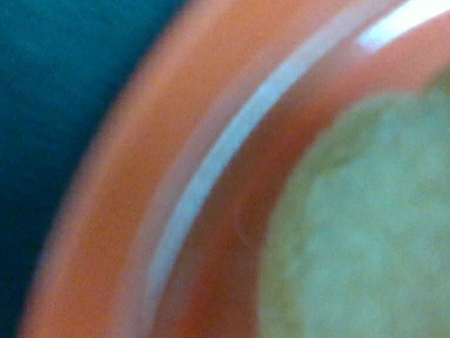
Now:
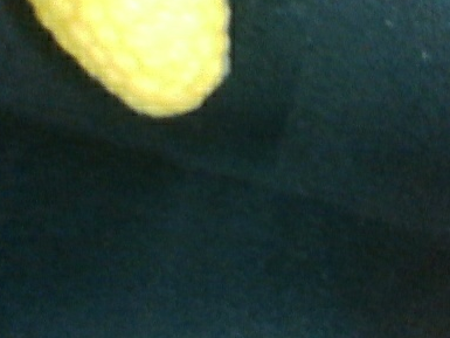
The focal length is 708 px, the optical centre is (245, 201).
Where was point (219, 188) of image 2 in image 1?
out of view
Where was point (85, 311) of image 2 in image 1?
out of view
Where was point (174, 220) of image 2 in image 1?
out of view
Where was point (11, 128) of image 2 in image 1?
out of view
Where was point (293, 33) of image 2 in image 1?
out of view
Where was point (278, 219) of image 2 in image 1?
out of view
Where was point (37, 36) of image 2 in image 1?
out of view
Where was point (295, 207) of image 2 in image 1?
out of view
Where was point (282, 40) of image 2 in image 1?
out of view
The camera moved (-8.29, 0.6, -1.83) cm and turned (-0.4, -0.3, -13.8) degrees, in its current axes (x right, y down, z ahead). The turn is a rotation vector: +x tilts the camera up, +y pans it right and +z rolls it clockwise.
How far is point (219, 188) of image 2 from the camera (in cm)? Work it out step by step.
Same point in image 1: out of view, so can't triangulate
Depth by eye ~ 12.8 cm
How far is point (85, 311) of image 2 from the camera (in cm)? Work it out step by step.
Same point in image 1: out of view, so can't triangulate
Depth by eye ~ 12.8 cm
